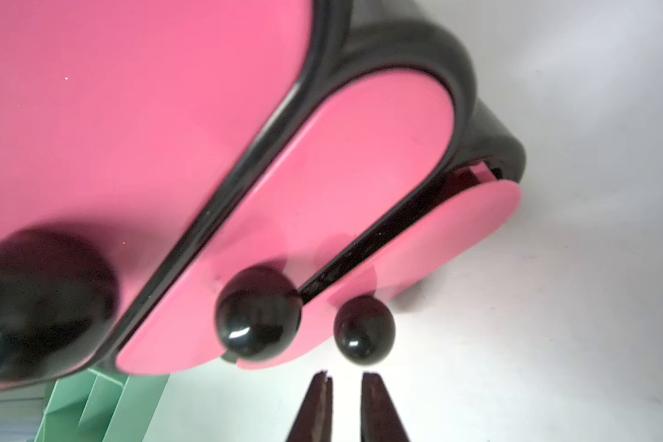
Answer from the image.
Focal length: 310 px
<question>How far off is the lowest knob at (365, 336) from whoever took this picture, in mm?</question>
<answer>127 mm</answer>
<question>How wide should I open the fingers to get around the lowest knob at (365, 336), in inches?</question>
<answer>1.0 in</answer>
